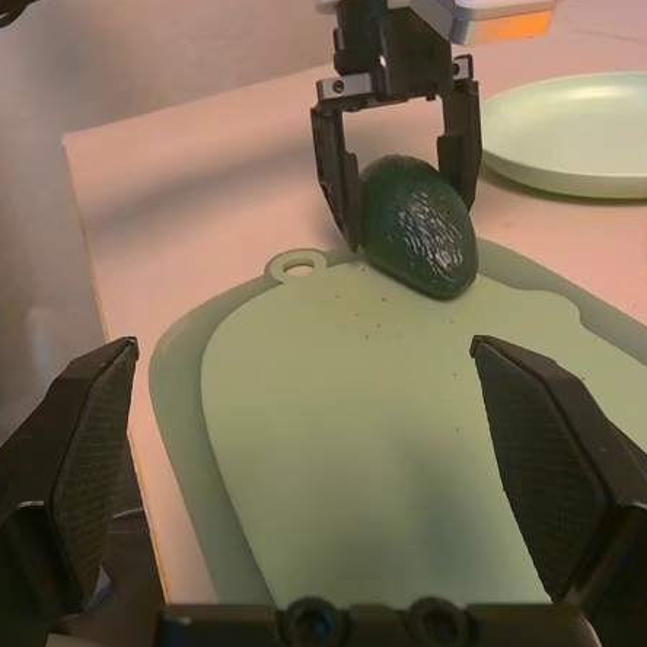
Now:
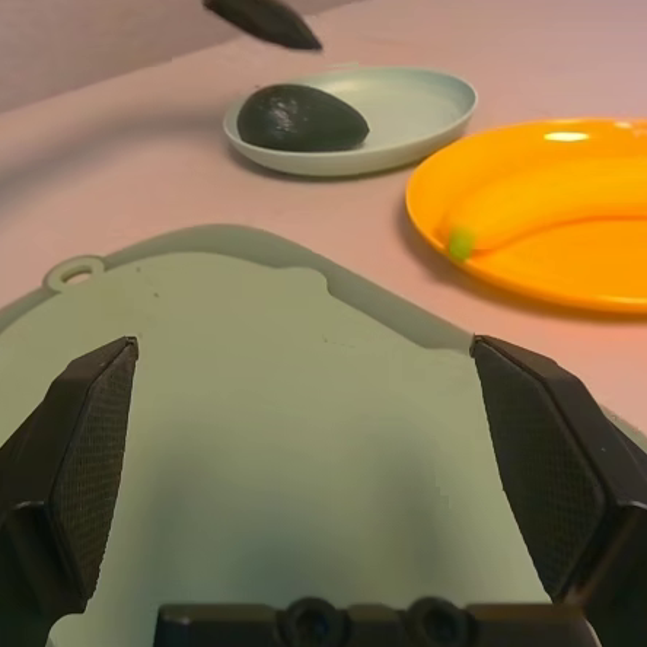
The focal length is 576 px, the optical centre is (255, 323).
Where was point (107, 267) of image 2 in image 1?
[329, 263]
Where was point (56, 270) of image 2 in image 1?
[278, 259]
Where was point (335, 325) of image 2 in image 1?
[591, 362]
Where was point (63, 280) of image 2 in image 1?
[284, 270]
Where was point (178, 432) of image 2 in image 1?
[417, 449]
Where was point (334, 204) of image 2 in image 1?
[578, 224]
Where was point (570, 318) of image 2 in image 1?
out of view
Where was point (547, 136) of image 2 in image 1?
out of view
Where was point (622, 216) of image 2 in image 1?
out of view
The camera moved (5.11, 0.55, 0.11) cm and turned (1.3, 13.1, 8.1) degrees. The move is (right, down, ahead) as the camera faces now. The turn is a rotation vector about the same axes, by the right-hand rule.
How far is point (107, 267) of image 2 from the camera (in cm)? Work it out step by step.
In image 1: (329, 263)
Lens distortion: small
With the camera's turn undone = (329, 263) rotated by (-1.3, -13.1, -8.1) degrees = (189, 276)
Shift in x = 189 - 107 = 82 px
Pixels from centre = 189 - 255 = -66 px
Depth = (focal length * move right - pixels from centre * move ahead) / shift = (576 * 5.11 - (-66) * 0.11) / 82 = (2943.36 - (-7.26)) / 82 = 2950.62 / 82 = 36.0 cm
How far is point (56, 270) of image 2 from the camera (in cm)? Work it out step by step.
In image 1: (278, 259)
Lens distortion: small
With the camera's turn undone = (278, 259) rotated by (-1.3, -13.1, -8.1) degrees = (137, 278)
Shift in x = 137 - 56 = 81 px
Pixels from centre = 137 - 255 = -118 px
Depth = (focal length * move right - pixels from centre * move ahead) / shift = (576 * 5.11 - (-118) * 0.11) / 81 = (2943.36 - (-12.98)) / 81 = 2956.34 / 81 = 36.5 cm
